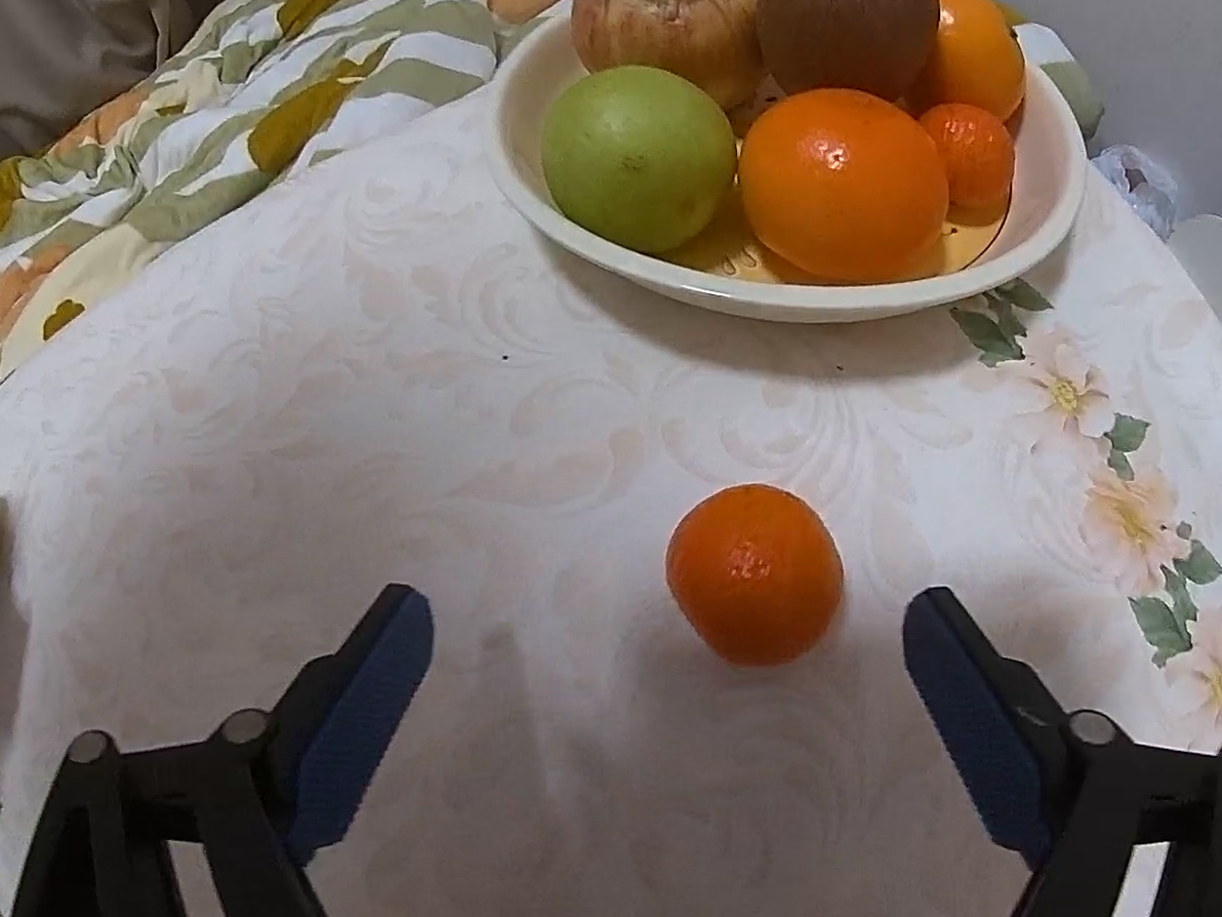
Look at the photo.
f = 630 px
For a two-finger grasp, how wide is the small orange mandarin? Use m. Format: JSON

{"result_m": 0.032}

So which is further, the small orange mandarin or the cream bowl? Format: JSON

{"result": "cream bowl"}

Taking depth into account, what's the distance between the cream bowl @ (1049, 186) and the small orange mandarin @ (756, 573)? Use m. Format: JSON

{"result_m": 0.151}

